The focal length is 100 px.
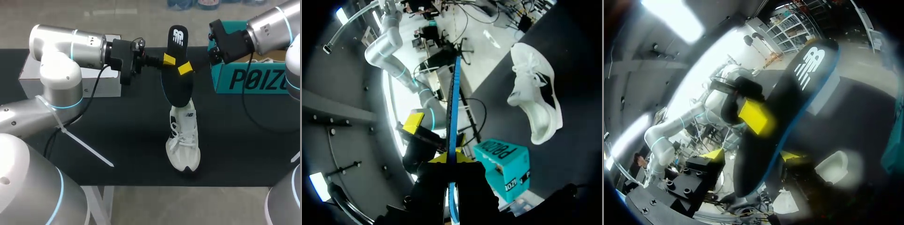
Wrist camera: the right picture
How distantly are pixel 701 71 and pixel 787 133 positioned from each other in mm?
4628

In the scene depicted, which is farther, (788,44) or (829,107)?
(788,44)

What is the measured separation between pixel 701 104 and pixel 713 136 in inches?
118.98

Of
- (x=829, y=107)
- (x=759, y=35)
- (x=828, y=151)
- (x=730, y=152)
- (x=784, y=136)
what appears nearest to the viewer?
(x=784, y=136)

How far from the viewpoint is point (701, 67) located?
3627mm

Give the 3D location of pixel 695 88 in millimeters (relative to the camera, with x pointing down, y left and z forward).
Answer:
(-1118, 2498, 3881)

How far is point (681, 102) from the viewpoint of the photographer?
3.847 meters

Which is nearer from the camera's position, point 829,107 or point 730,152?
point 829,107

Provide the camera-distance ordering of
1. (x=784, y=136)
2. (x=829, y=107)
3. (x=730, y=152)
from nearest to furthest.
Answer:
(x=784, y=136), (x=829, y=107), (x=730, y=152)

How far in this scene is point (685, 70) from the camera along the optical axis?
341.7cm

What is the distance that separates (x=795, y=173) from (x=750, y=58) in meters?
4.809

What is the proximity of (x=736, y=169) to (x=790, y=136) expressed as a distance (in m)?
0.373

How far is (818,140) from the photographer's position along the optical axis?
320 mm

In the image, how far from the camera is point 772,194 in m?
0.297

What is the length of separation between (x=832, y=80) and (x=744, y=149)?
522 mm

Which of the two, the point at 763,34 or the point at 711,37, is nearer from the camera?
the point at 711,37

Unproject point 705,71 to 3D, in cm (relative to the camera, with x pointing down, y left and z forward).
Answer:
(-183.3, 198.2, 377.1)

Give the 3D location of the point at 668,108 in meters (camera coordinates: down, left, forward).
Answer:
(-0.277, 4.134, 3.683)

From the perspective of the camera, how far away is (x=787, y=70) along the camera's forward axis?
0.321 feet

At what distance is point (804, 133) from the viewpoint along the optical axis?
1.292ft

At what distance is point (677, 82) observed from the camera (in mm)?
3464

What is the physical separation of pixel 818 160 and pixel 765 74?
136.2cm

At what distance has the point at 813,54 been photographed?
7.0cm
